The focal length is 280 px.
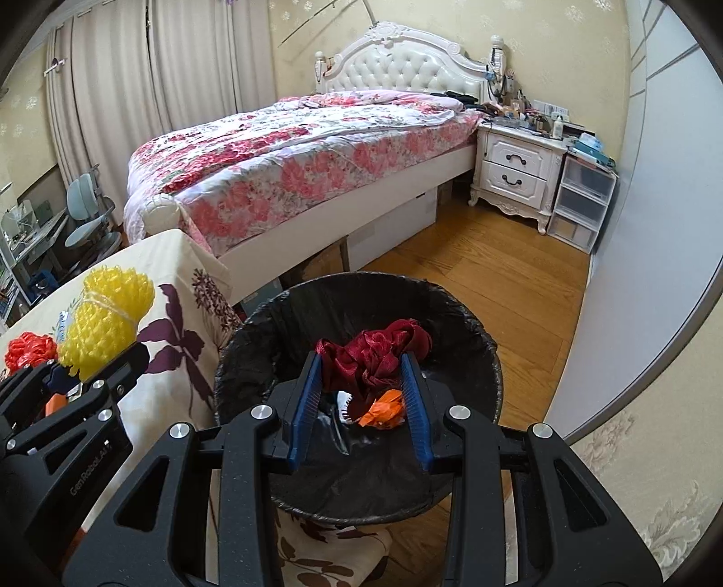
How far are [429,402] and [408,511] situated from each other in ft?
0.434

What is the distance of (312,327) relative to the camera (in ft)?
1.086

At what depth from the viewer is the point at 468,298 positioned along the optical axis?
1080 millimetres

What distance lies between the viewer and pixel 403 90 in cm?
178.5

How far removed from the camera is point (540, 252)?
1.280 meters

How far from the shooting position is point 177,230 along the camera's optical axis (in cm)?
34.2

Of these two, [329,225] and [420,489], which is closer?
[420,489]

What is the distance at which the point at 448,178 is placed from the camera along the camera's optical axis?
1389 millimetres

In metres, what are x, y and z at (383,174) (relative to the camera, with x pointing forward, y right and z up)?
(0.991, 0.079, 0.445)

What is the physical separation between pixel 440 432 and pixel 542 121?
1956 mm

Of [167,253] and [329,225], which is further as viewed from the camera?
[329,225]

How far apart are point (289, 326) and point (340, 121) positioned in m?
0.864

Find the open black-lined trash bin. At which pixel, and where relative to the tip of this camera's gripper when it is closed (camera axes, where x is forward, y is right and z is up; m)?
(474, 343), offset (0.135, 0.112, -0.016)

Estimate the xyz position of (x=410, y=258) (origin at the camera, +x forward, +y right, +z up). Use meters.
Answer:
(1.285, 0.221, 0.152)

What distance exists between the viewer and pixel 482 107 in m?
1.363

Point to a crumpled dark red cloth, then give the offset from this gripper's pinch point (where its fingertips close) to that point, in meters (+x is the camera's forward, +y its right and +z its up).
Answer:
(375, 355), offset (-0.011, 0.004, 0.009)

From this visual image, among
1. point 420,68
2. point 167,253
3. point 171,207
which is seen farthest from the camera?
point 420,68

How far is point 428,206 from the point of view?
1.389 metres

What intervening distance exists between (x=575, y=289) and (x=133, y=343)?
4.887 feet
